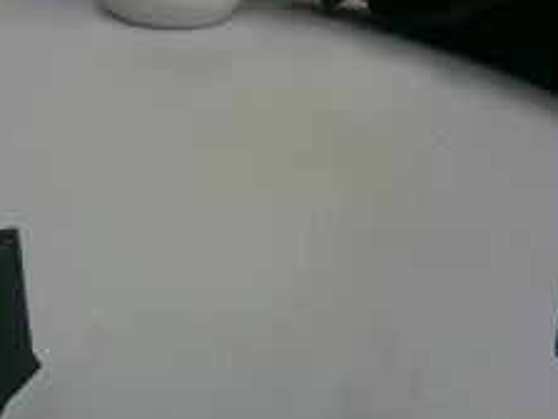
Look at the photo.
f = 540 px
Query: Give me the range from the camera to point (145, 150).
Result: Measured from the camera, point (145, 150) is 0.28 m away.
Query: Is point (145, 103) less than 0.6 m from the camera?
Result: yes
Query: I want the one farther from the camera, point (242, 61) or point (250, 300).
Result: Seen from the camera, of point (242, 61) and point (250, 300) the further one is point (242, 61).
Query: Looking at this photo, what's the depth of point (193, 180)?
Result: Along the camera's viewing axis, point (193, 180) is 0.27 m out.
Query: Determine the distance from point (320, 392) to point (145, 103).
Result: The estimated distance from point (145, 103) to point (320, 392) is 0.21 m.
Query: Camera-to-point (320, 392) range?
Result: The image puts point (320, 392) at a depth of 0.18 m.
Query: Point (145, 150) from point (240, 300), distance?
Result: A string stretched from point (145, 150) to point (240, 300) would measure 0.11 m.
Query: what's the real distance point (242, 61) to point (193, 180)
Result: From point (242, 61) to point (193, 180) it is 0.15 m.
